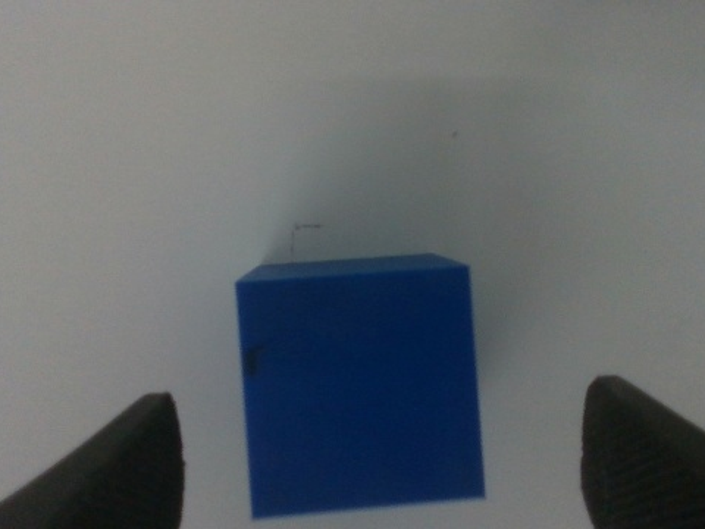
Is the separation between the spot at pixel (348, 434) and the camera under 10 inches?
Yes.

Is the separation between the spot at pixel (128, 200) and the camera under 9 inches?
Yes.

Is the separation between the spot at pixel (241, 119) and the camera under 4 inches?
No.

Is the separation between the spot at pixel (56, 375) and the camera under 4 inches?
No.

